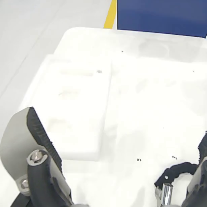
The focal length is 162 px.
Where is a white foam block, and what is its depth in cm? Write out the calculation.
Location: (74, 100)
Endpoints: (28, 102), (105, 115)
Apparent size = √((105 - 28)² + (115 - 102)²) = 78 px
Physical size ≈ 19.2 cm
Depth = focal length · physical size / apparent size = 162 · 19.2 / 78 = 39.9 cm
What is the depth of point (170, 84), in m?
0.50
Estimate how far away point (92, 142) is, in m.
0.33
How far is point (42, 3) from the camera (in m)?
1.98
